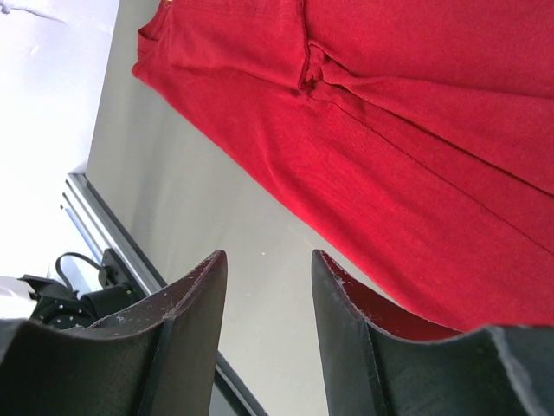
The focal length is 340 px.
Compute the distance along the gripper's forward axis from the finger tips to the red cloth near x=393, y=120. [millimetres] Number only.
124
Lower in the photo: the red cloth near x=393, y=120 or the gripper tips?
the gripper tips
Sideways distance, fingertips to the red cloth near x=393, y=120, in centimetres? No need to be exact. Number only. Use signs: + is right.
+9
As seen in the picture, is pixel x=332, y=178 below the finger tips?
no
